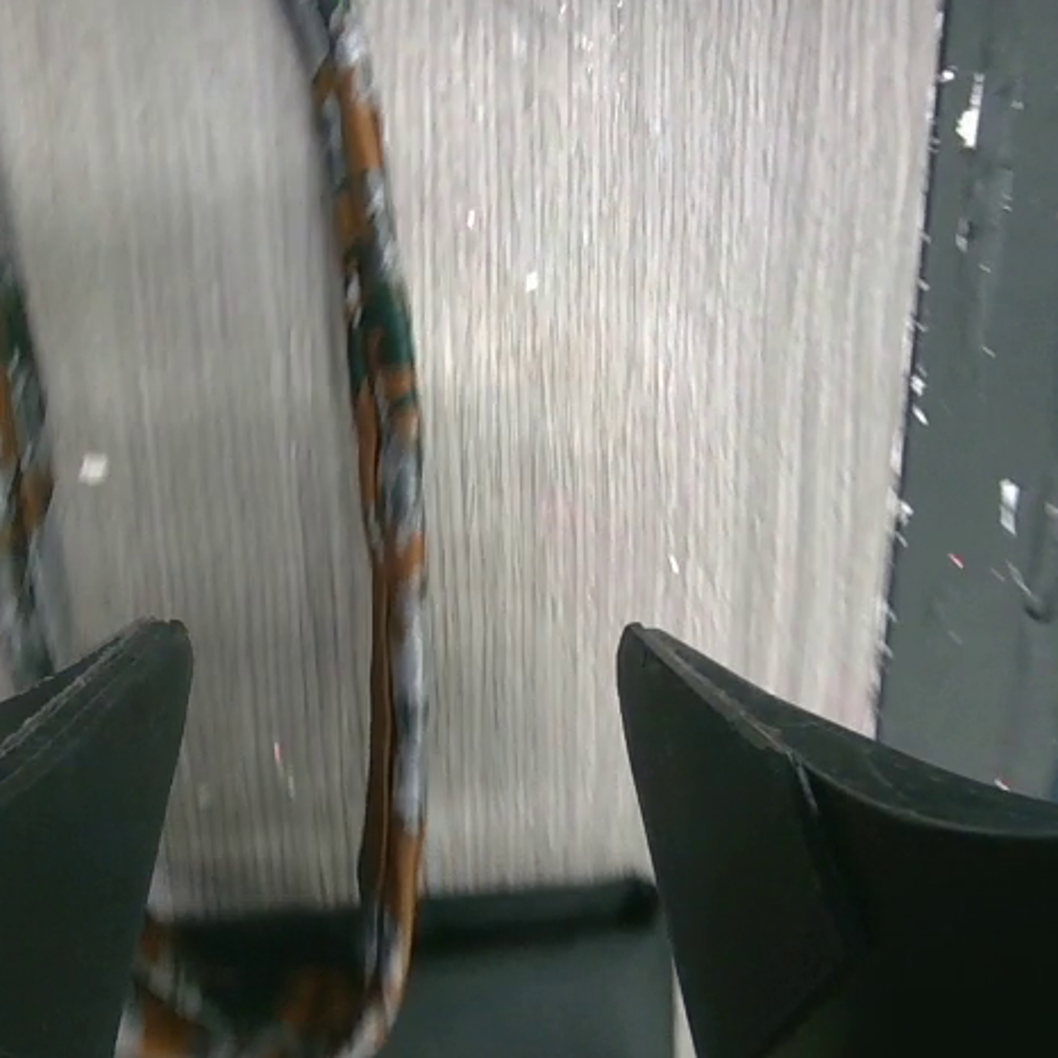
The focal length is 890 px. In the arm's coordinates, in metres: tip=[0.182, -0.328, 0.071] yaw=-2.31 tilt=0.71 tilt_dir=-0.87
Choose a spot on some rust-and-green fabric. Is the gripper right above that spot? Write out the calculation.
Rust-and-green fabric: at (332, 1018)
Going straight down, the gripper lands at: (378, 579)
Error right in the image ≈ -0.012 m
Error up in the image ≈ -0.092 m
Image right, in the arm's axes = (cos(yaw), sin(yaw)) = (cos(-2.31), sin(-2.31)) = (-0.674, -0.739)
Image up, in the arm's axes = (-sin(yaw), cos(yaw)) = (0.739, -0.674)
Move = error right * image right + error up * image up = -0.012 * (-0.674, -0.739) + (-0.092) * (0.739, -0.674) = (-0.060, 0.071) m
Target = tip + move = (0.182, -0.328) + (-0.060, 0.071) = (0.122, -0.257) m
Length of the move = sqrt((-0.060)^2 + 0.071^2) = 0.093 m
Lined up (within 0.02 m)? 0.093 >= 0.02, so no
